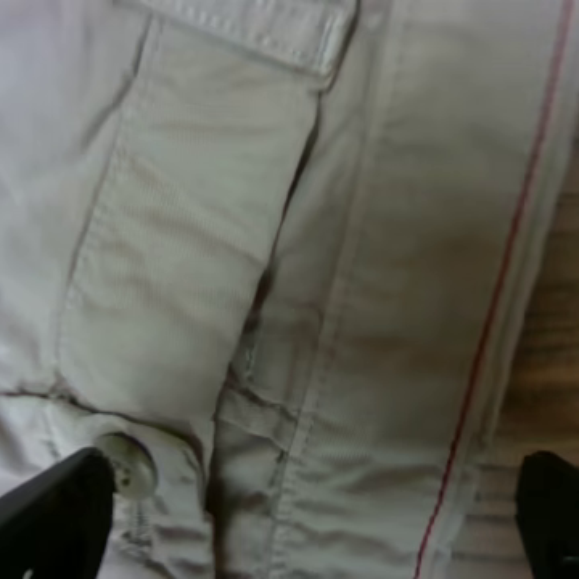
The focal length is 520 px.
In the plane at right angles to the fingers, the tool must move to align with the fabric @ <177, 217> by 3.2 cm left and 3.5 cm up.
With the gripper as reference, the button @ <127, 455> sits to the left.
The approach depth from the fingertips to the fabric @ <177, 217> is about 4.7 cm.
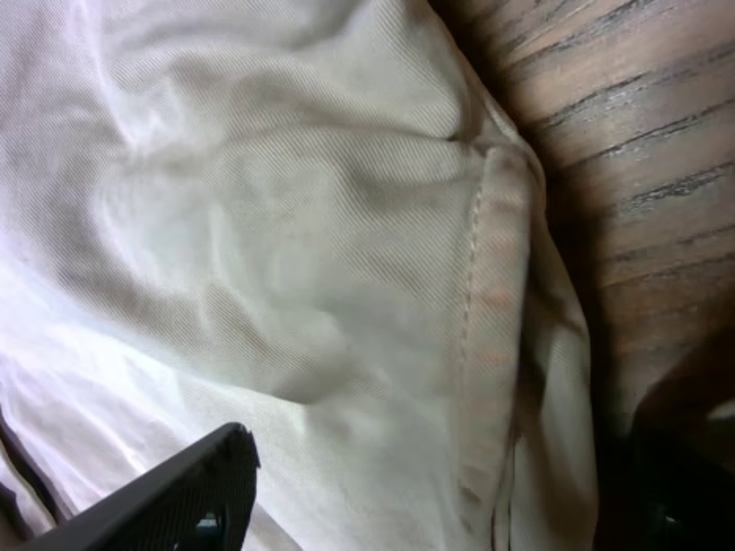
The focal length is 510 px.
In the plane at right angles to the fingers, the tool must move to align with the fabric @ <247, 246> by 4.7 cm left and 2.4 cm up.
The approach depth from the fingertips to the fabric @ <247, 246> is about 4.2 cm.
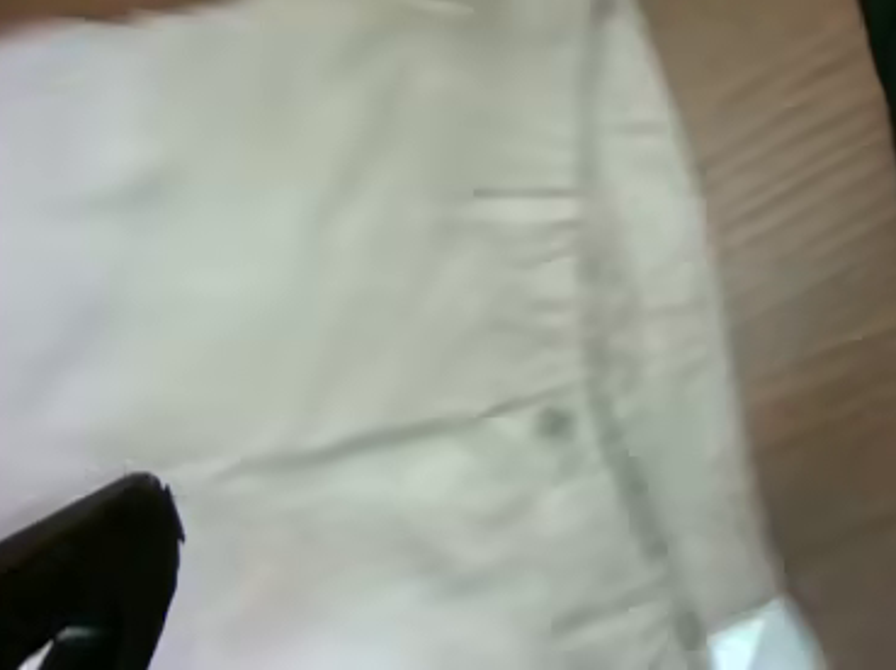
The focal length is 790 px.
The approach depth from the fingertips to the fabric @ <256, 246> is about 28.6 cm.
